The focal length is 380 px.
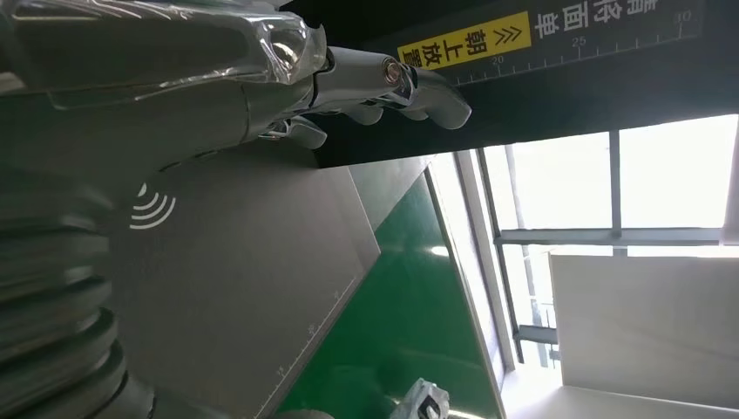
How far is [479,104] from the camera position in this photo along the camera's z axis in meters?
0.270

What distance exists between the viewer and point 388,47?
0.275 m
